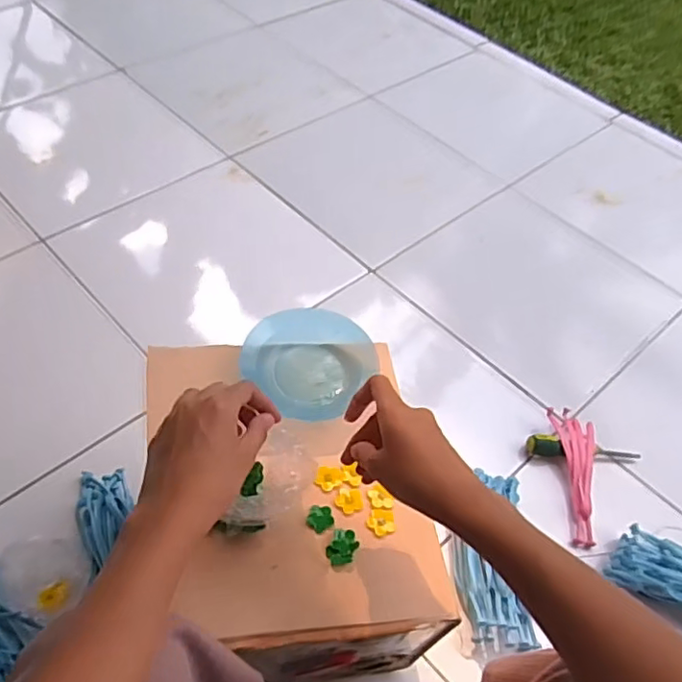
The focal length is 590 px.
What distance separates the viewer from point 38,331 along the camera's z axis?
33.17 inches

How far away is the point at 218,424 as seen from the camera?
0.367 m

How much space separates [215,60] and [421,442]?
1150mm

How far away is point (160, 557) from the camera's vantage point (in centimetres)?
30.7

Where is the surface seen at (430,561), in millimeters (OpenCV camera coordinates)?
(72, 178, 471)

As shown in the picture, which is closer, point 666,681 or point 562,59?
point 666,681

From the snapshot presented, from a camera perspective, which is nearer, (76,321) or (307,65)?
(76,321)

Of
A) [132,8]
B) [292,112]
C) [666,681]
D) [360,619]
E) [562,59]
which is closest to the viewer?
[666,681]

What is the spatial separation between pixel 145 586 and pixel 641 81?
2.150m

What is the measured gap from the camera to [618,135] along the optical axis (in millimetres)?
1390

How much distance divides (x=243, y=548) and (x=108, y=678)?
7.95 inches

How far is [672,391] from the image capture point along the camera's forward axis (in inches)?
61.19

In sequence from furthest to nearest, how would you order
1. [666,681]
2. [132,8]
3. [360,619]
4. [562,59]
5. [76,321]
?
[562,59]
[132,8]
[76,321]
[360,619]
[666,681]

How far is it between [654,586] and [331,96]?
1.077 m

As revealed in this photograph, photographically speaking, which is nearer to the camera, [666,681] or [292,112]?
[666,681]

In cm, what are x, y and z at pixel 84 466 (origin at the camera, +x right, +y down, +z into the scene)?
(-32.9, 16.1, 72.9)

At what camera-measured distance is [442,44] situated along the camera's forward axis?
1.543 m

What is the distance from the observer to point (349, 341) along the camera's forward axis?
0.577m

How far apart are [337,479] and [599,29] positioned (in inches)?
83.55

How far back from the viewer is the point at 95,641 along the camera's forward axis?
0.879 feet

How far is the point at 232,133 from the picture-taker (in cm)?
121.4

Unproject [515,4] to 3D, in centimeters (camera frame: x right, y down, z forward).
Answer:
(56.6, -109.9, 209.9)

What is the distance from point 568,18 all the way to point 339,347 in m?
2.008
